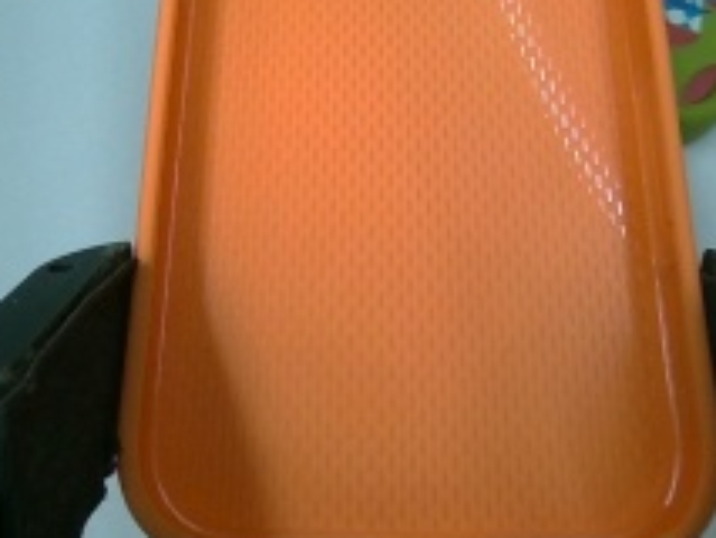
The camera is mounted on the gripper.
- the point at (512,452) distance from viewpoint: 0.086 m
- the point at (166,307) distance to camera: 0.088 m
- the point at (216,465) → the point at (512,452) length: 0.034 m
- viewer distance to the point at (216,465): 0.084 m
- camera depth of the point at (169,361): 0.087 m
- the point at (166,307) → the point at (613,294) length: 0.055 m
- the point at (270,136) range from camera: 0.096 m
